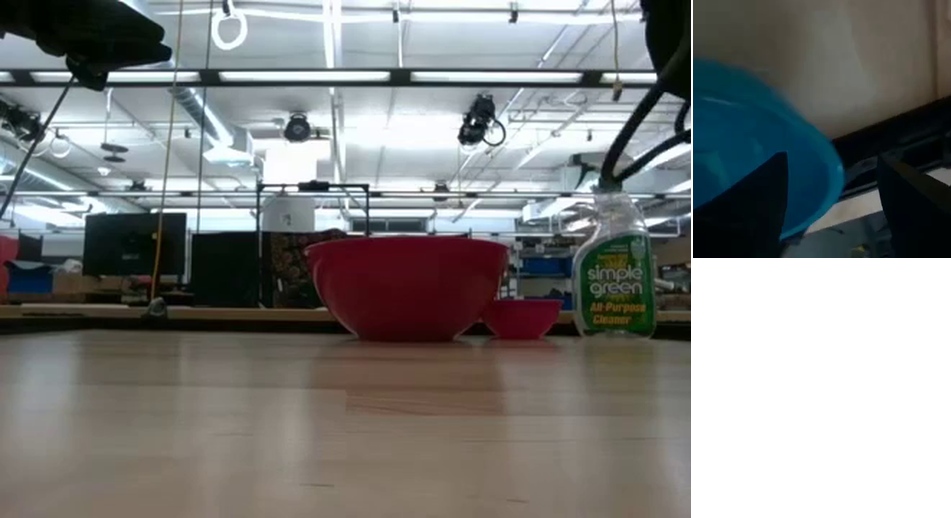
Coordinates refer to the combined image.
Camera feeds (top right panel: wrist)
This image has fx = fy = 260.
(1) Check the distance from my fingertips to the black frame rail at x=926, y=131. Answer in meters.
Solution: 0.127
